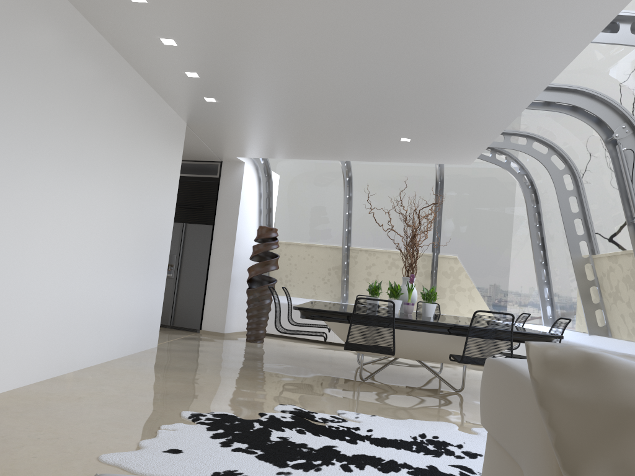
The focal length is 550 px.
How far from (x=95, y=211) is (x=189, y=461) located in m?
2.87

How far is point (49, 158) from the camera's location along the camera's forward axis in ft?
13.5

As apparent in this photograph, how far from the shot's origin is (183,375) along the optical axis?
17.0 ft

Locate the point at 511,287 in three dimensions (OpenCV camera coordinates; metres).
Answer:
(3.18, 0.81, 9.03)

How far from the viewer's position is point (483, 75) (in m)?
4.70

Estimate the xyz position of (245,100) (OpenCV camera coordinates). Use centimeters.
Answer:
(-79, -151, 601)

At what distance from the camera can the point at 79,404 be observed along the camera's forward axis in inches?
147

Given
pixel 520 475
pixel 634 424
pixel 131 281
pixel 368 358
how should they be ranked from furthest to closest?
pixel 368 358 → pixel 131 281 → pixel 520 475 → pixel 634 424

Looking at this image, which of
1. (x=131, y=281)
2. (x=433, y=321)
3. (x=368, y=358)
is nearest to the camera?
(x=433, y=321)

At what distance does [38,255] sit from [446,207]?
662 cm

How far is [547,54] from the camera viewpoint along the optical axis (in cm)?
419

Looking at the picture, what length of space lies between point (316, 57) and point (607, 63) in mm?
2643

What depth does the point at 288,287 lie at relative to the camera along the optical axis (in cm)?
1021

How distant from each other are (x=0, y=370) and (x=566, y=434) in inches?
159

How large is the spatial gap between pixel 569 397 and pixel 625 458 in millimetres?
89

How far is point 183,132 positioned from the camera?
713cm

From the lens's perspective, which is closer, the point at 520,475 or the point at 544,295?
the point at 520,475

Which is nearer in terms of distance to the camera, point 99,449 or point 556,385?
point 556,385

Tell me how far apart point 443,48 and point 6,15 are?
304 cm

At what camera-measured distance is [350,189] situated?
31.4 ft

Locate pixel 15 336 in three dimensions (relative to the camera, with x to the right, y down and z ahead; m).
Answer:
(-2.15, 0.70, 3.92)

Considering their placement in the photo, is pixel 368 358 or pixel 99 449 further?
pixel 368 358

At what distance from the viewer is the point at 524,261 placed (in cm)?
890
